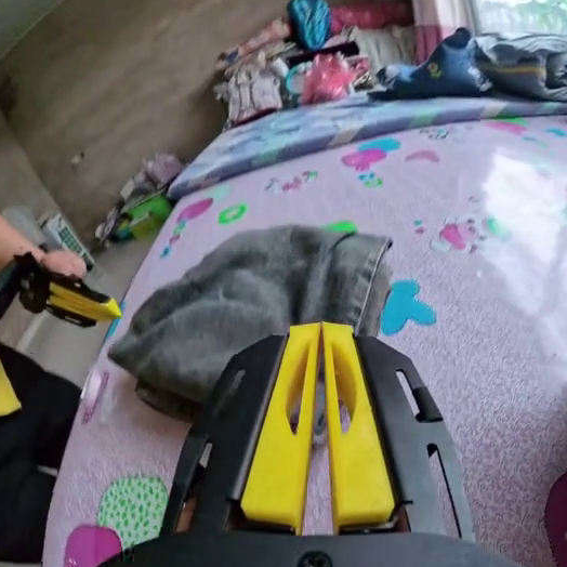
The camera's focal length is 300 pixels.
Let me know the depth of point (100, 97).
273 cm
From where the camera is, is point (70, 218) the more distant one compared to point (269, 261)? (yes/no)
yes
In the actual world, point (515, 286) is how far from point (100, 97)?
394 cm
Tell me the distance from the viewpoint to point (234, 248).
49 cm
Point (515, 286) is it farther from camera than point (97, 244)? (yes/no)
no
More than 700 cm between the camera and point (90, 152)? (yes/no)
no
